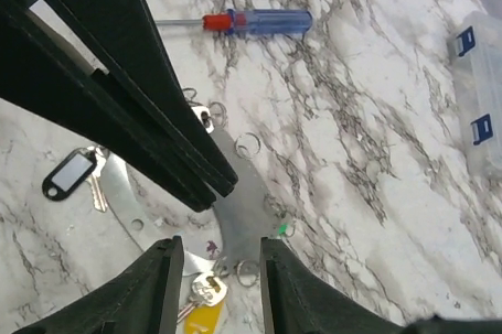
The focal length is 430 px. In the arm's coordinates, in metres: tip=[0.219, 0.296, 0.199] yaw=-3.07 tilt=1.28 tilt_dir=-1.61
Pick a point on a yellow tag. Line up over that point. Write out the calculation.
Yellow tag: pixel (200, 324)
Spot straight below the gripper: (140, 314)
Offset right in the picture ≈ 0.045 m
Offset up in the picture ≈ -0.006 m
Picture right, in the arm's axes = (cos(yaw), sin(yaw)) = (cos(-3.07), sin(-3.07)) = (-0.997, -0.072)
Picture up, in the arm's axes = (-sin(yaw), cos(yaw)) = (0.072, -0.997)
Move = offset right × picture right + offset up × picture up = 0.045 × (-0.997, -0.072) + (-0.006) × (0.072, -0.997) = (-0.045, 0.003) m
Target = tip + move = (0.219, 0.296) + (-0.045, 0.003) = (0.174, 0.299) m
Length of the move = √((-0.045)² + 0.003²) = 0.045 m
Lined up already (within 0.02 m)? 0.045 ≥ 0.02, so no
